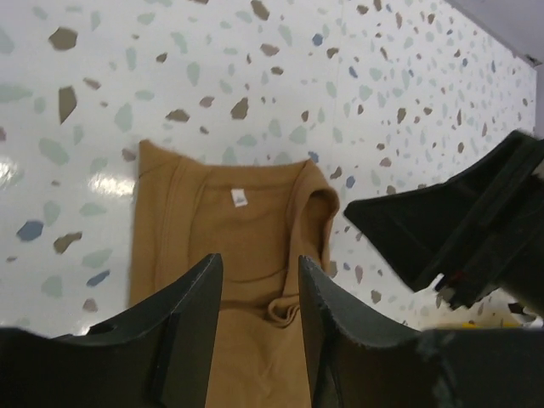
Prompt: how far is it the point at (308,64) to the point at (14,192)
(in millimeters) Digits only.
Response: 281

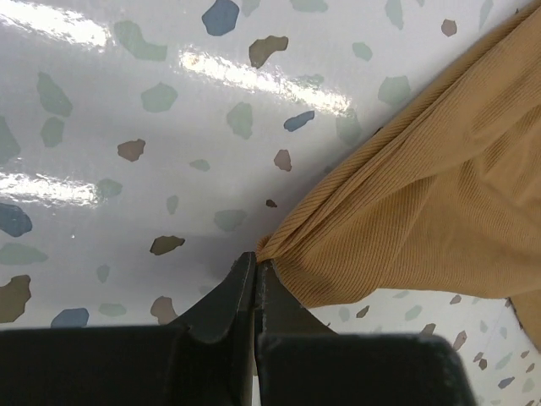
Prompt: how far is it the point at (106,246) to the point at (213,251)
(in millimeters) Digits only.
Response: 46

